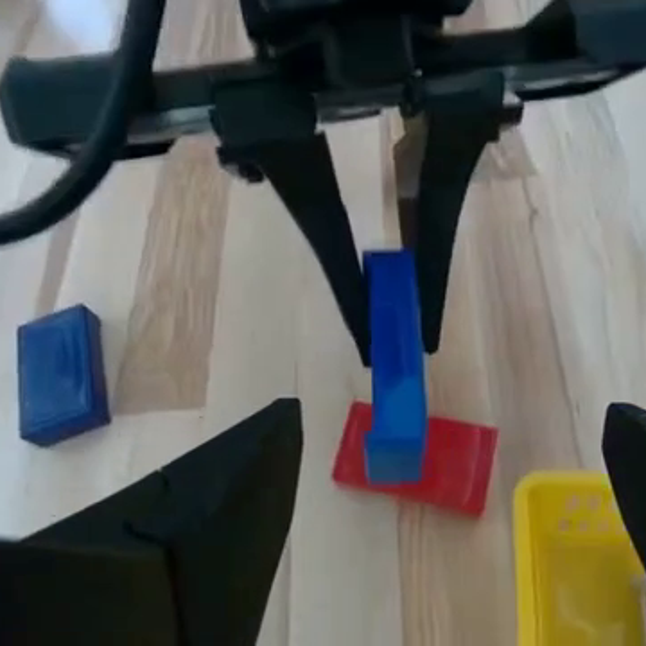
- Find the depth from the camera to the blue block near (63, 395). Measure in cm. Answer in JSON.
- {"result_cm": 26.3}
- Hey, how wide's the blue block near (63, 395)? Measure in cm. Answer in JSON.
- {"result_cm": 3.8}
